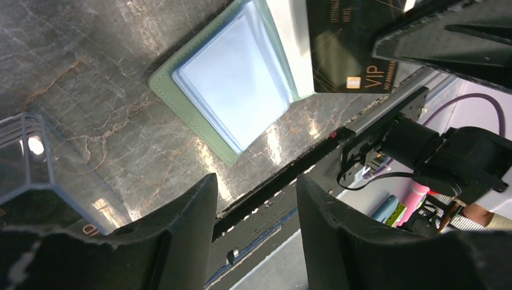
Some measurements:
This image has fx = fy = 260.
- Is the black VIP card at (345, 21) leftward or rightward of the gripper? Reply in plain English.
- To line up with the black VIP card at (345, 21), the gripper must shift right.
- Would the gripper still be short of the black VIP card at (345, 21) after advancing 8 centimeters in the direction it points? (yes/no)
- no
